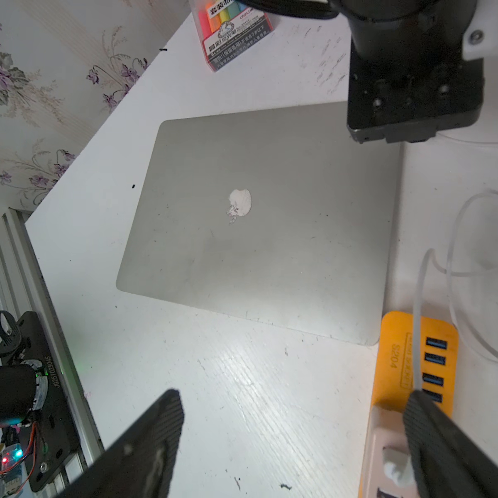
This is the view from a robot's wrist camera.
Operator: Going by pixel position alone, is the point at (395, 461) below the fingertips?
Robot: Yes.
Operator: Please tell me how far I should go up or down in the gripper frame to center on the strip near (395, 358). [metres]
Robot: In gripper coordinates, the vertical correction needed to align with the strip near (395, 358) is 0.064 metres down.
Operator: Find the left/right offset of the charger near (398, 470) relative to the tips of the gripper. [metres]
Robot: 0.055 metres to the right to line up with the charger near (398, 470).
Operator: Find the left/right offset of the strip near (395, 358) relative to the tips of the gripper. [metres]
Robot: 0.077 metres to the right to line up with the strip near (395, 358).
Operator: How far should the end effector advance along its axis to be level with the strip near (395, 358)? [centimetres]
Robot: Close to 8.1 centimetres.
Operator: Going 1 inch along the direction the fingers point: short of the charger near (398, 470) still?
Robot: No
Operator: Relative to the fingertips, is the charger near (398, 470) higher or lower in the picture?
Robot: The charger near (398, 470) is lower in the picture.
